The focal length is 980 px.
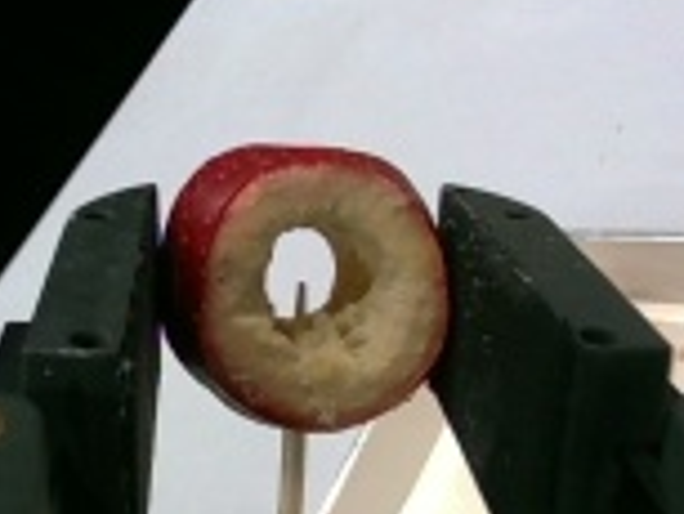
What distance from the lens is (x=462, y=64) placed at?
1.192 feet

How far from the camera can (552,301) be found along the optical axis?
0.078 m

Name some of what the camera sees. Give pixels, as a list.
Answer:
- fruit ring (306, 283)

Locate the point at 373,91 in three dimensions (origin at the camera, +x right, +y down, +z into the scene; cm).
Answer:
(1.1, -6.6, 39.1)

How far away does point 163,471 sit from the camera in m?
0.323

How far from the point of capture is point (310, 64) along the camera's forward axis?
44.5 cm

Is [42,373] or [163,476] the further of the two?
[163,476]

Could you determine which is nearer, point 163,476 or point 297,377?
point 297,377

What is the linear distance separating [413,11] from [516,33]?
70 mm

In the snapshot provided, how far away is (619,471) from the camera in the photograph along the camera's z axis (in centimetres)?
7.7

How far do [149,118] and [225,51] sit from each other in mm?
57

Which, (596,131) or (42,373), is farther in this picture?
(596,131)

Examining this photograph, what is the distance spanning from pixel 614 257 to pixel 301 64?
24.1 centimetres

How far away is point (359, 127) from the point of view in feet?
1.247

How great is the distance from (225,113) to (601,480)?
40.9 centimetres

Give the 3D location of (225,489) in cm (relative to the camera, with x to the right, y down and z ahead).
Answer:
(-3.6, 7.1, 29.9)

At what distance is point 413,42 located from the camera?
15.61 inches

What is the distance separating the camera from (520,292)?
82 mm
